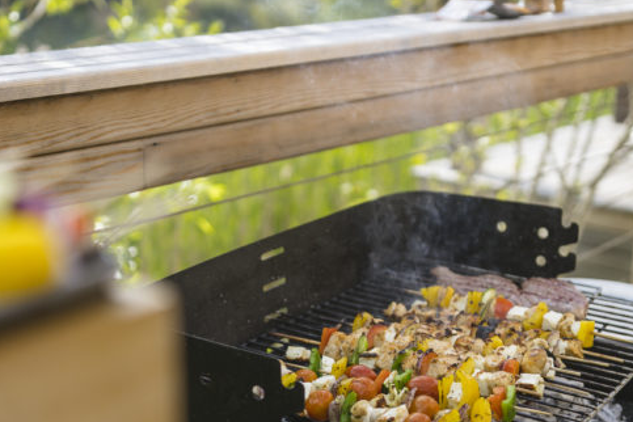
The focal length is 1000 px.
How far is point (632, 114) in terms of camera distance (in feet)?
16.6

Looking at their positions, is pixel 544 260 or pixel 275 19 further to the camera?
pixel 275 19

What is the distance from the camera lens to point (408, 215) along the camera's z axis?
7.57 ft

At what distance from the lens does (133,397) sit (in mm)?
522

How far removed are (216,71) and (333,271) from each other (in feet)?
1.99

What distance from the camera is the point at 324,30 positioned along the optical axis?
2131 mm

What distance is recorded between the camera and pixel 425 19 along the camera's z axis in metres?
2.45

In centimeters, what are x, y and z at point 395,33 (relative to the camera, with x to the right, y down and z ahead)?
(16, -37, 213)

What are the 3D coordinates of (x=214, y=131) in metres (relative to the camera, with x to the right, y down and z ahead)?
(-0.18, -0.14, 1.74)

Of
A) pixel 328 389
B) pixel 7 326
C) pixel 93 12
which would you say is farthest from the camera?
pixel 93 12

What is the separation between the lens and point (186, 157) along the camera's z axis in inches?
66.7

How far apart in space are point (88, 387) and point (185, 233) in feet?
11.6

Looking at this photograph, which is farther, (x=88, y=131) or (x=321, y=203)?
(x=321, y=203)

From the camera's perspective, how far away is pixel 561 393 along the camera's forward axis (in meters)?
1.78

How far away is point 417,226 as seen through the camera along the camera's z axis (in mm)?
2335

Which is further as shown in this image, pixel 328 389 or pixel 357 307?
pixel 357 307

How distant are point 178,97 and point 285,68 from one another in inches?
10.5

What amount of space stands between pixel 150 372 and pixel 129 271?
2.41m

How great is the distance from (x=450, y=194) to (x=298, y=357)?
65 cm

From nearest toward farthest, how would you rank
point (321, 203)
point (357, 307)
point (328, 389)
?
point (328, 389) → point (357, 307) → point (321, 203)

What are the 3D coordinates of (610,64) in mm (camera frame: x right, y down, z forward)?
(786, -391, 2729)

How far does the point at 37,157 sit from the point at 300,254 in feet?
2.27

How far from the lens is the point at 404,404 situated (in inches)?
64.2
